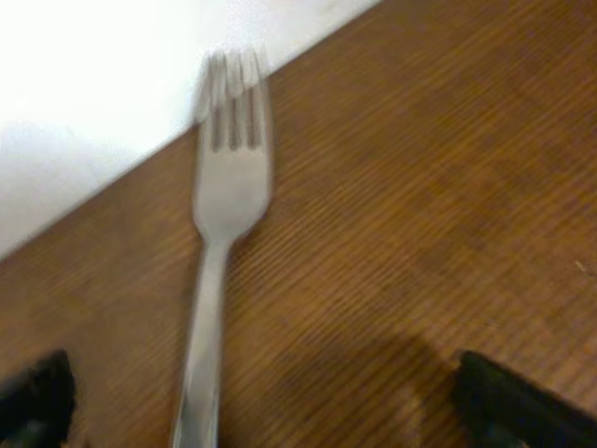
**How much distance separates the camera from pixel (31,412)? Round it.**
about 0.07 meters

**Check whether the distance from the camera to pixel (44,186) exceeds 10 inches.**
no

